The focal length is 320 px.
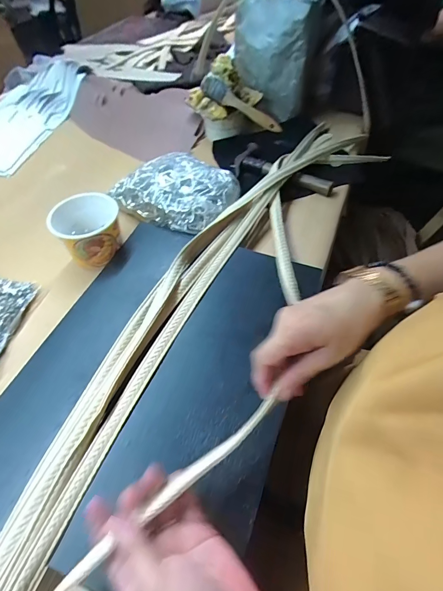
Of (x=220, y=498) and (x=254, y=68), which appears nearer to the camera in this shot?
(x=220, y=498)

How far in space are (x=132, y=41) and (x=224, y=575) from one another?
1293mm

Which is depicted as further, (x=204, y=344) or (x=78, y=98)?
(x=78, y=98)

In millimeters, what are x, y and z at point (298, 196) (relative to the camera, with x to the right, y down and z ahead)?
(141, -181, 589)

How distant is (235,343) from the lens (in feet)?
1.283

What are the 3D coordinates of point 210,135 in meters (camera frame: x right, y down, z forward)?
(-0.024, -0.352, 0.707)

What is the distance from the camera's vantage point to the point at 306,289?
0.462 metres

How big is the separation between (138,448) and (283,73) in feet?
2.350

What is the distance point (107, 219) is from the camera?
0.509 m

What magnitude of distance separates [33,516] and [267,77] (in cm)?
78.1

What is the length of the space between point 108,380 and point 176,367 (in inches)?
3.01

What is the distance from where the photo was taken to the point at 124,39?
101.2 cm

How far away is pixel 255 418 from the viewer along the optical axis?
0.971ft

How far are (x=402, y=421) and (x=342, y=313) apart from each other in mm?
110

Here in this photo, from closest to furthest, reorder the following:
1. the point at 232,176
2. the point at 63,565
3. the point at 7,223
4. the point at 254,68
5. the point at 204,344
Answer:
the point at 63,565 < the point at 204,344 < the point at 232,176 < the point at 254,68 < the point at 7,223

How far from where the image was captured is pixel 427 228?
0.919 metres

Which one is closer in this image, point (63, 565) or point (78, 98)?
point (63, 565)

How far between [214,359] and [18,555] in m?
0.242

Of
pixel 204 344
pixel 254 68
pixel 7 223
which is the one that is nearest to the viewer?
pixel 204 344

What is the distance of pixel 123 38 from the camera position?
100.7 cm

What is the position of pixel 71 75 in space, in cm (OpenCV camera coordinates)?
(-36.9, -54.0, 78.9)

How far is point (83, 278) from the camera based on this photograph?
0.484m

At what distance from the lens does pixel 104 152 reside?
2.342 ft
